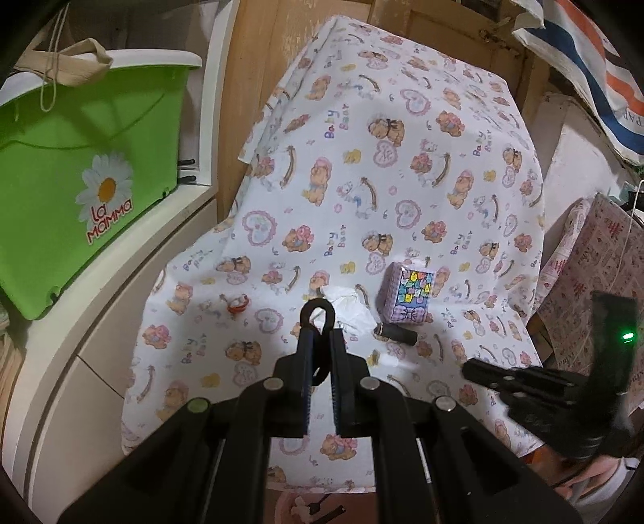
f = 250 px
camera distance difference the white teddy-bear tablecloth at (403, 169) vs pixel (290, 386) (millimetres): 154
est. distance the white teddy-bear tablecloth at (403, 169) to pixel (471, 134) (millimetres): 93
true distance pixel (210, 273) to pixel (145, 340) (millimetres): 105
